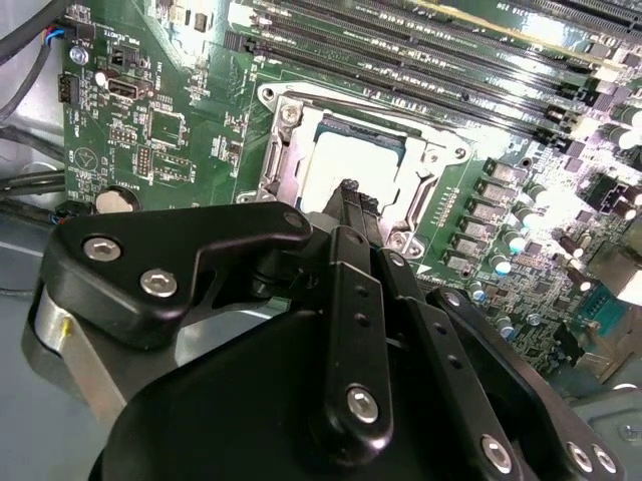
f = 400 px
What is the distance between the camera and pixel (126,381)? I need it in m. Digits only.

0.065

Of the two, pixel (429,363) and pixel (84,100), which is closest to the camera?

pixel (429,363)

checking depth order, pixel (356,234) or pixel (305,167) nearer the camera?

pixel (356,234)

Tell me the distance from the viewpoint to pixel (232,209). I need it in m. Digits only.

0.104

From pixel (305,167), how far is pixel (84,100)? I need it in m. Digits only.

0.112

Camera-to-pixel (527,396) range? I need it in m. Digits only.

0.091

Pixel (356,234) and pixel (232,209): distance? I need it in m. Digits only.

0.042

